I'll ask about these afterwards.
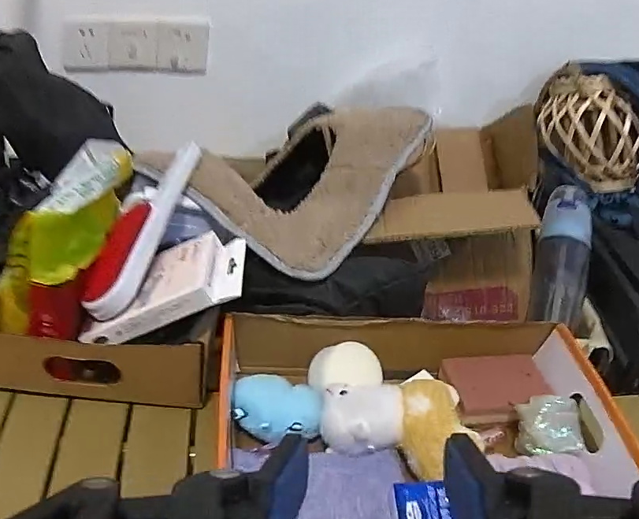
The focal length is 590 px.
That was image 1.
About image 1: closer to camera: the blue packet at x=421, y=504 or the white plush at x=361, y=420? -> The blue packet
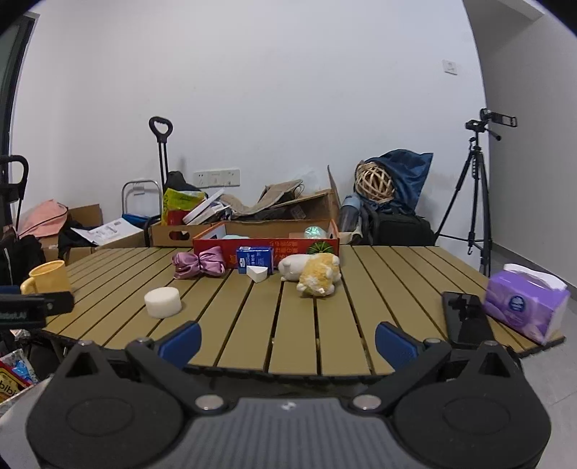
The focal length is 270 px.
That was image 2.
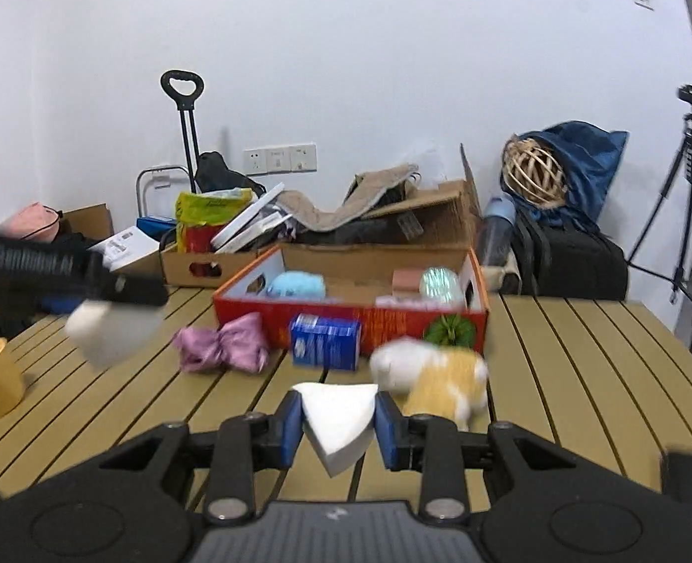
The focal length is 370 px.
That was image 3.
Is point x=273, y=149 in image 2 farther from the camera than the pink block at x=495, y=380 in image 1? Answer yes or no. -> Yes
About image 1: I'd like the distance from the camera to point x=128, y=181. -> ~605 millimetres
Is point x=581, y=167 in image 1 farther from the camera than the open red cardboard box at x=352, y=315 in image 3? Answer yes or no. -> Yes
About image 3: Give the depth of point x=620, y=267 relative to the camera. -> ~668 millimetres
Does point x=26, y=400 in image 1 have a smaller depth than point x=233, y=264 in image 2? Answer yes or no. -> Yes
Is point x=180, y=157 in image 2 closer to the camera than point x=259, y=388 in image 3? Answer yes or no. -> No
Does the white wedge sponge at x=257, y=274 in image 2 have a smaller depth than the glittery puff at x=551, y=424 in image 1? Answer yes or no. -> No
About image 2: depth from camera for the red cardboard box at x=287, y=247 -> ~566 millimetres
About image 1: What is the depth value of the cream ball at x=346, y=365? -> ~491 millimetres
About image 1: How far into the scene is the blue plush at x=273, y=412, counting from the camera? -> ~459 millimetres
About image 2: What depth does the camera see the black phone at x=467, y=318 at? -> ~331 millimetres
